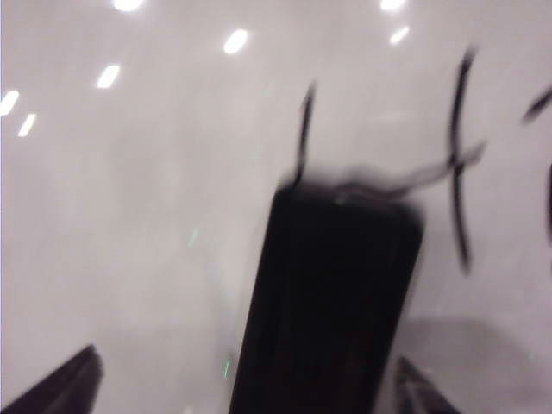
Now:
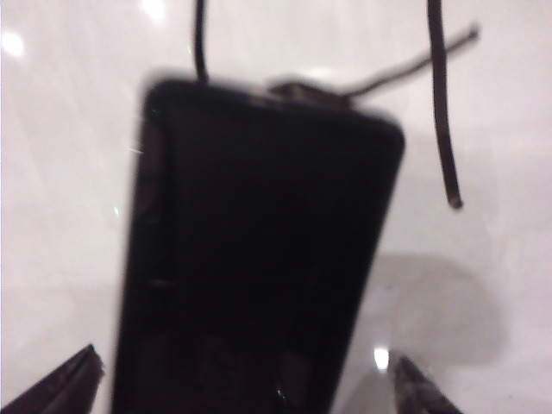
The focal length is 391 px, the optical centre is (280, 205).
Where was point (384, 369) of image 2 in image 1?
hidden
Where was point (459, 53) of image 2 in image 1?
[465, 171]
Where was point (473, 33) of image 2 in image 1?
[475, 158]
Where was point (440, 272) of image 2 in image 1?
[456, 318]
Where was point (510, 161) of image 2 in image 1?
[504, 243]
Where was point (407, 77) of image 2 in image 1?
[430, 183]
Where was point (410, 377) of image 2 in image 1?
on the gripper
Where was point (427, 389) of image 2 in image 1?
on the gripper
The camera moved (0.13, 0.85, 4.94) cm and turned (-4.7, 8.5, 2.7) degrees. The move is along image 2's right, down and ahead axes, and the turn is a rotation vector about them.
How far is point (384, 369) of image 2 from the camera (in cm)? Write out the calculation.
Match in image 1: hidden, so can't triangulate
Estimated depth ≈ 11.3 cm
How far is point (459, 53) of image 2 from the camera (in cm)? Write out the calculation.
Match in image 1: (465, 171)
Lens distortion: small
Corrected for the turn = (465, 171) rotated by (4.7, -8.5, -2.7) degrees = (397, 134)
Parallax in y = 134 - 53 = 81 px
Pixels from centre = 134 - 205 = -71 px
Depth = (focal length · move down - pixels from centre · move ahead) / parallax = (391 · 0.85 - (-71) · 4.94) / 81 = (332.35 - (-350.74)) / 81 = 683.09 / 81 = 8.4 cm
